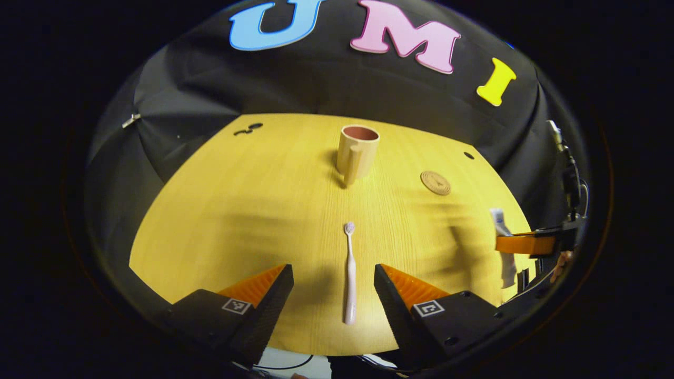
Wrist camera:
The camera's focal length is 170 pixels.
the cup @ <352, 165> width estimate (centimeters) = 7.1
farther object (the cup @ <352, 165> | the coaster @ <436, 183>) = coaster
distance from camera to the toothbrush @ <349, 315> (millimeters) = 161
